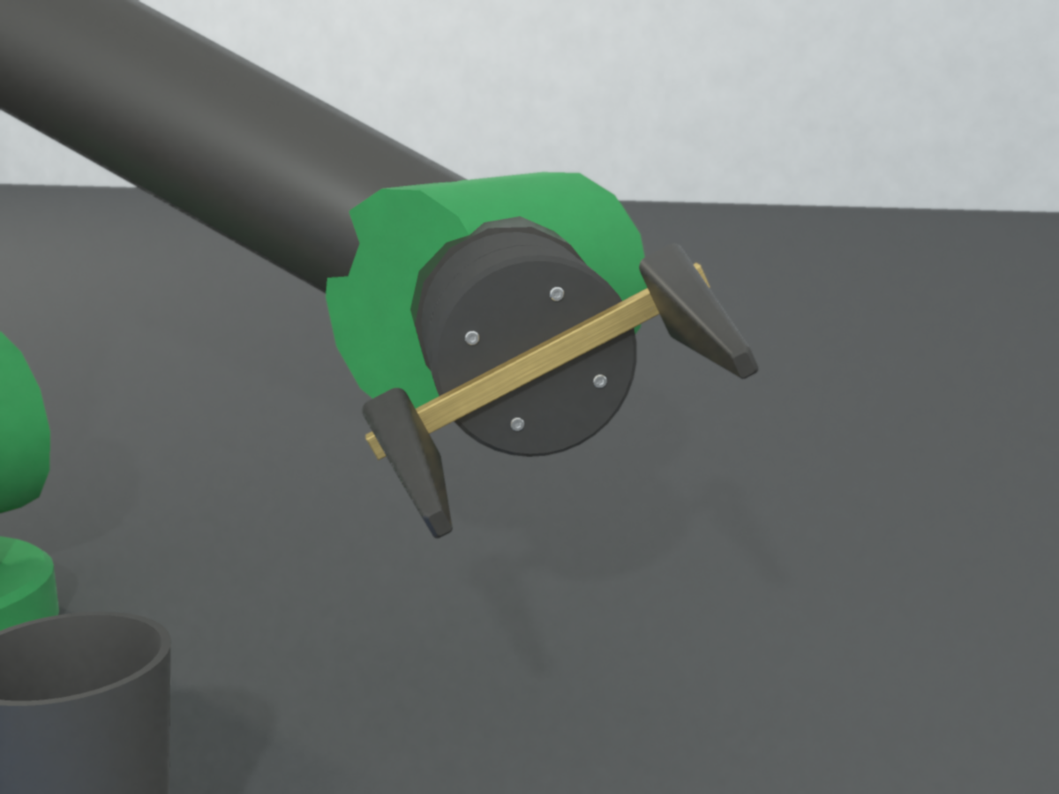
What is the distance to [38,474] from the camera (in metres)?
0.660

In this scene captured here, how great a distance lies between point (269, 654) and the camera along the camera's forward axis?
646 millimetres

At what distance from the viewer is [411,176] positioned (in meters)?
0.557

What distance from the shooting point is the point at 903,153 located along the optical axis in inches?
107.66

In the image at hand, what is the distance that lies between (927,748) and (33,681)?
0.367 m

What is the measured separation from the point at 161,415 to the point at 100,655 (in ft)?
2.343

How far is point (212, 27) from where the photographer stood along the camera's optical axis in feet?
11.383

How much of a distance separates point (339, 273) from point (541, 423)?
5.92 inches

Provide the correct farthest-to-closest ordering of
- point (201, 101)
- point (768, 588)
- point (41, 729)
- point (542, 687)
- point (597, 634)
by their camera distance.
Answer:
point (768, 588) → point (597, 634) → point (542, 687) → point (201, 101) → point (41, 729)

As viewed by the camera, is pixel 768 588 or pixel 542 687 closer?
pixel 542 687

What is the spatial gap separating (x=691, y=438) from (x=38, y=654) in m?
0.666

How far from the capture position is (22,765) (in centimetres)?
37.8

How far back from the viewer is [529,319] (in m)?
0.447

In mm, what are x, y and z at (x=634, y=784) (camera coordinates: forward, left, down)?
(521, -44, 162)

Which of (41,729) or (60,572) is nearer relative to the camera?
(41,729)

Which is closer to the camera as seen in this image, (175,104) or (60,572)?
(175,104)

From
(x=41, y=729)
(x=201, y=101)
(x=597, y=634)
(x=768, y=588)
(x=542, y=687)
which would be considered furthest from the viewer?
(x=768, y=588)

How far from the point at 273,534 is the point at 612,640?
27.0 centimetres

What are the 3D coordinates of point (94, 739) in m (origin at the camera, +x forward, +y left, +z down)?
(0.381, 0.133, 0.105)

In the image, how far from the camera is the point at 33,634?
428 millimetres

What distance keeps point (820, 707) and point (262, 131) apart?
36.6 centimetres

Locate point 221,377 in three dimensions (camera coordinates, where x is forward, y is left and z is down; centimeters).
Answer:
(126.5, 31.1, -2.0)

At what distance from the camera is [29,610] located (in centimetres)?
65.0
